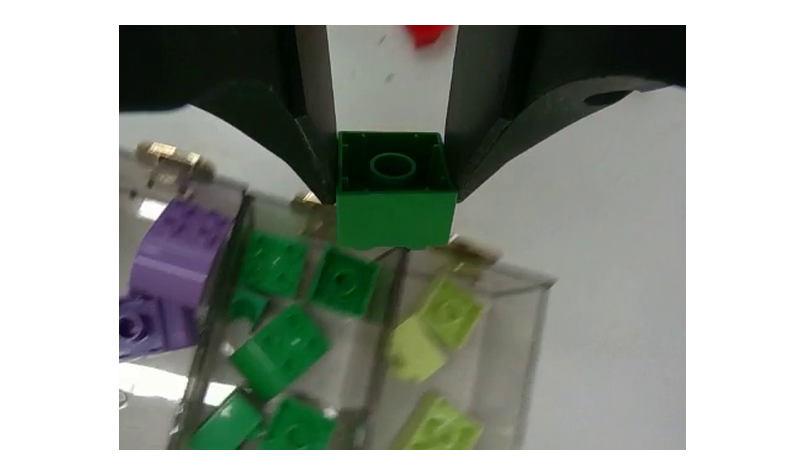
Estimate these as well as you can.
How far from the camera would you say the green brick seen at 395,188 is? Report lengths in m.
0.138

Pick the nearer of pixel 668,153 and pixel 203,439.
pixel 203,439

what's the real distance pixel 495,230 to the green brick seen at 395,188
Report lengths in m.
0.197

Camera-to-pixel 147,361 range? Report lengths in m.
0.247

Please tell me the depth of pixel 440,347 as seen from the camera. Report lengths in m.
0.280

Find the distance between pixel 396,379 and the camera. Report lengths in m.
0.285

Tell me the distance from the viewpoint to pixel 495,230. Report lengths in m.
0.325

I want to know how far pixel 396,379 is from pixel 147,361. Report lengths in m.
0.138

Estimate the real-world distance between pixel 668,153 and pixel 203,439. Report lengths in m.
0.371

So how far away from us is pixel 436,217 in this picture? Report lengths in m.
0.139

